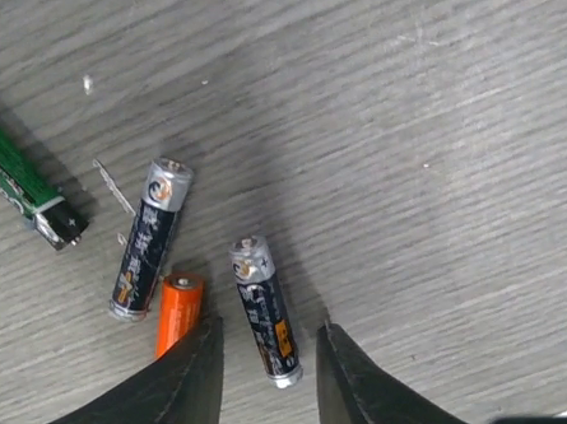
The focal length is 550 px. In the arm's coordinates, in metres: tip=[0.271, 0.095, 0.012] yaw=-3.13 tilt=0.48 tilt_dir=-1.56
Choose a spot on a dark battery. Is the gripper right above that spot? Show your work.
Dark battery: pixel (251, 257)
Spot straight below the gripper: (268, 335)
Gap right in the image ≈ -0.004 m
Gap up in the image ≈ 0.024 m
Image right, in the arm's axes = (cos(yaw), sin(yaw)) = (cos(-3.13), sin(-3.13)) = (-1.000, -0.012)
Image up, in the arm's axes = (-sin(yaw), cos(yaw)) = (0.012, -1.000)
Move = gap right × image right + gap up × image up = -0.004 × (-1.000, -0.012) + 0.024 × (0.012, -1.000) = (0.004, -0.024) m
Goal = tip + move = (0.271, 0.095) + (0.004, -0.024) = (0.275, 0.071) m
Distance to move = √(0.004² + (-0.024)²) = 0.024 m
Lined up (within 0.02 m)? 0.024 ≥ 0.02, so no
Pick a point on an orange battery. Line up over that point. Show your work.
Orange battery: pixel (180, 299)
Spot straight below the gripper: (268, 335)
Gap right in the image ≈ -0.022 m
Gap up in the image ≈ 0.013 m
Image right, in the arm's axes = (cos(yaw), sin(yaw)) = (cos(-3.13), sin(-3.13)) = (-1.000, -0.012)
Image up, in the arm's axes = (-sin(yaw), cos(yaw)) = (0.012, -1.000)
Move = gap right × image right + gap up × image up = -0.022 × (-1.000, -0.012) + 0.013 × (0.012, -1.000) = (0.022, -0.013) m
Goal = tip + move = (0.271, 0.095) + (0.022, -0.013) = (0.293, 0.082) m
Distance to move = √(0.022² + (-0.013)²) = 0.026 m
Lined up to begin with (within 0.02 m)? 0.026 ≥ 0.02, so no
